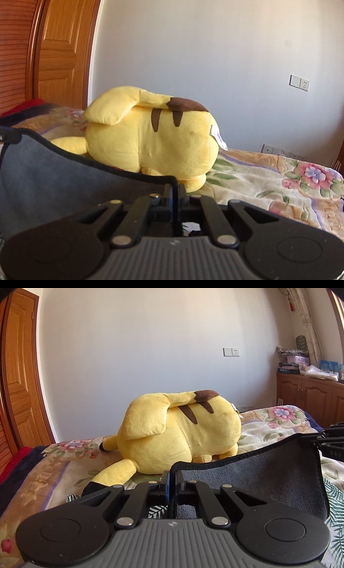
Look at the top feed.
<question>How far does pixel (112, 107) lie from the point of view of this shot? Use mm. No need to be exact. Just the number.</question>
<answer>425</answer>
<question>Looking at this photo, what's the depth of the door near (60, 48)? Use mm. No need to be exact. Just the number.</question>
<answer>1178</answer>
<question>Note to self: check how much farther pixel (61, 50) is from the camera than pixel (291, 174). Use mm. No need to be exact. Just the number.</question>
<answer>664</answer>
<question>i need the depth for the white tag near (219, 138)
Use mm. No need to be exact. Just the number.</question>
<answer>423</answer>
<question>Is the gap between the camera and pixel (266, 50) smaller than 500 mm? Answer yes or no.</question>
<answer>No.</answer>
<question>Okay, pixel (204, 137) versus pixel (121, 43): which one's closer to the camera?</question>
<answer>pixel (204, 137)</answer>
